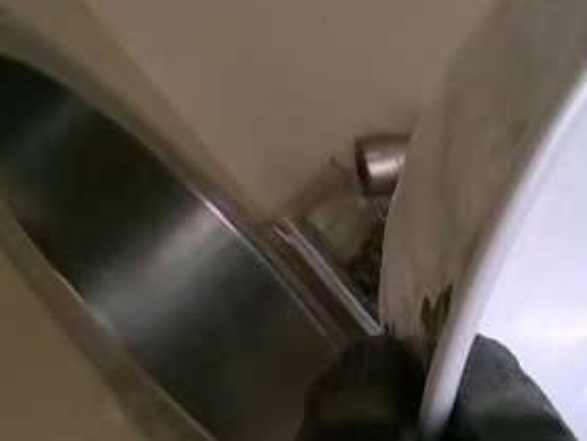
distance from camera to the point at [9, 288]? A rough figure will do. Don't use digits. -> Two hundred seventy-eight millimetres
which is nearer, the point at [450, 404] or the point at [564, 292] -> The point at [450, 404]
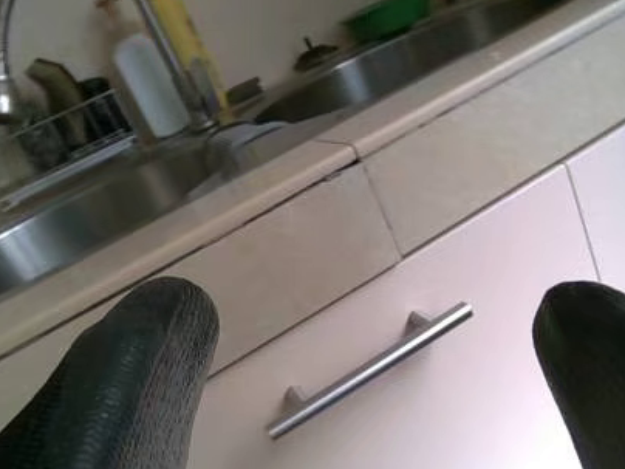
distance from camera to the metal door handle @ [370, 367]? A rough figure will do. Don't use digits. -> Three hundred eighty-one millimetres
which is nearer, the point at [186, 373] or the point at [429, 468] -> The point at [186, 373]
